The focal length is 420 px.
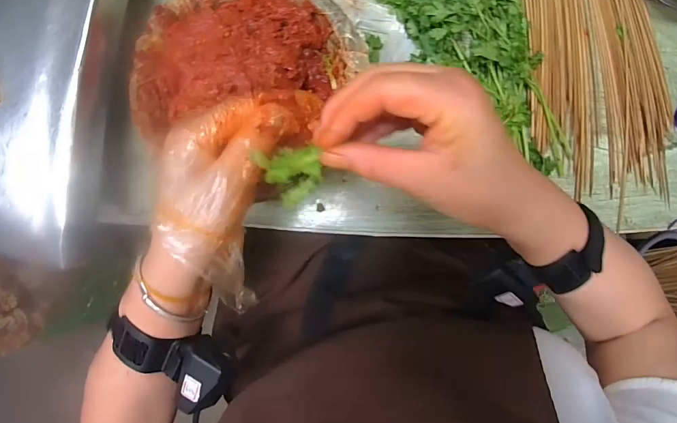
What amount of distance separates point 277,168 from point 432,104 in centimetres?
9.5

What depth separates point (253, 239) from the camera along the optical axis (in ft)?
1.77

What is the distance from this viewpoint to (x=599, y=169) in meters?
0.39

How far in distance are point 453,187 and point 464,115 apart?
3.9cm

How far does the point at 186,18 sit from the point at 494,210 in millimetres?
311

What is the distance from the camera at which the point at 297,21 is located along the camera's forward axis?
1.132 feet

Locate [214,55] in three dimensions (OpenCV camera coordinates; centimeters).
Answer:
(-10.9, -13.4, 33.5)

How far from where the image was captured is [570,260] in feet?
0.79

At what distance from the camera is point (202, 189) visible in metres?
0.23

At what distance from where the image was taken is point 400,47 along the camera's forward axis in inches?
15.09

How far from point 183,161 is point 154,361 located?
14.7cm

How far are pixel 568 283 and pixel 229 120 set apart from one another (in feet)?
0.81

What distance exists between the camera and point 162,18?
0.33 meters

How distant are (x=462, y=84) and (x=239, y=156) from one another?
0.13 meters

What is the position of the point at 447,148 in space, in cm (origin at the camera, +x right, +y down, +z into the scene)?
(5.5, -3.1, 20.4)

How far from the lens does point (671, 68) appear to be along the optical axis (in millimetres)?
383

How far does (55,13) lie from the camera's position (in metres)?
0.28

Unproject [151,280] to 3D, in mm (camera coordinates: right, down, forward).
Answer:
(-116, 47, 242)
